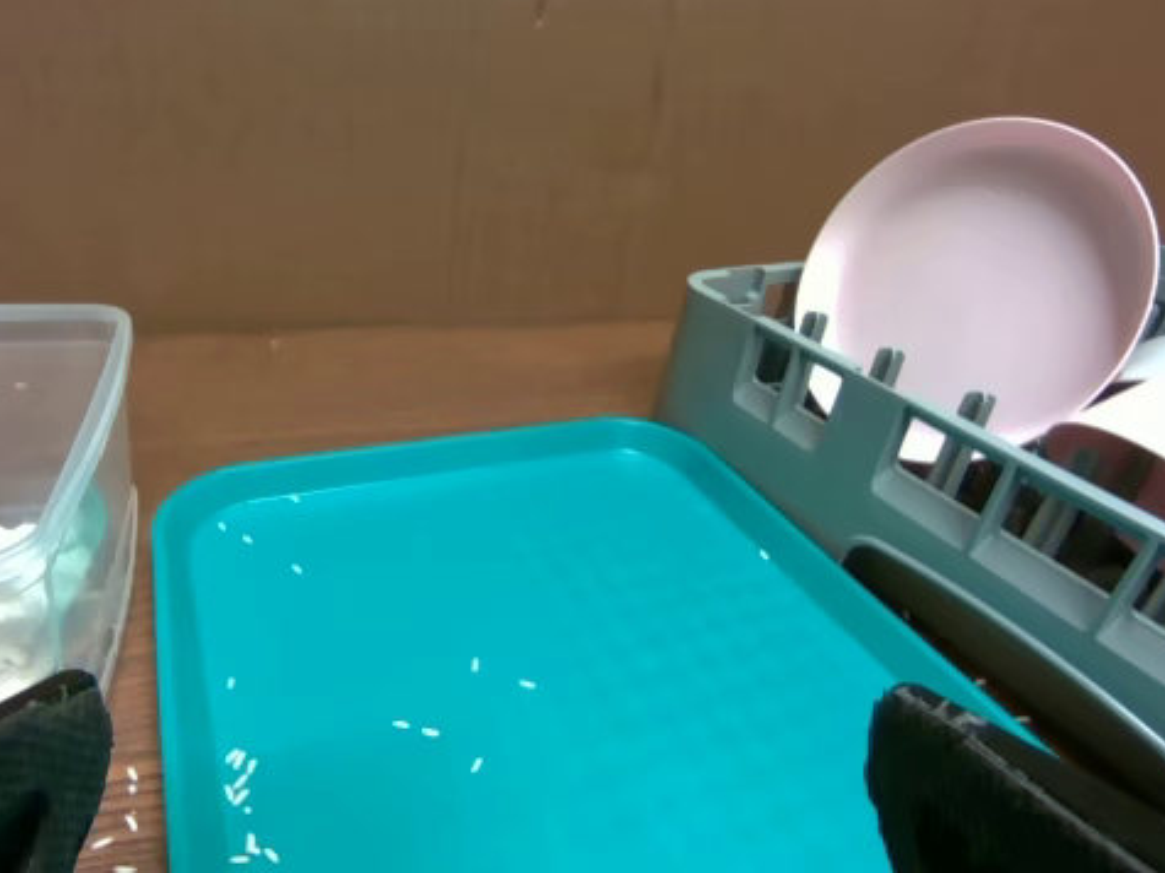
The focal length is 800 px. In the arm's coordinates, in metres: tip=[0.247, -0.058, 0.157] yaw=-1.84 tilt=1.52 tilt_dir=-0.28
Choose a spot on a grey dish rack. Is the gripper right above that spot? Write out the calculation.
Grey dish rack: pixel (1075, 643)
Going straight down, the gripper lands: below the picture
Gap right in the picture ≈ 0.240 m
Gap up in the picture ≈ 0.161 m
Picture right, in the arm's axes = (cos(yaw), sin(yaw)) = (cos(-1.84), sin(-1.84)) = (-0.266, -0.964)
Picture up, in the arm's axes = (-sin(yaw), cos(yaw)) = (0.964, -0.266)
Move = gap right × picture right + gap up × picture up = 0.240 × (-0.266, -0.964) + 0.161 × (0.964, -0.266) = (0.091, -0.274) m
New position = tip + move = (0.247, -0.058) + (0.091, -0.274) = (0.338, -0.332) m
Length of the move = √(0.091² + (-0.274)²) = 0.289 m
Lined up (within 0.02 m)? 0.289 ≥ 0.02, so no
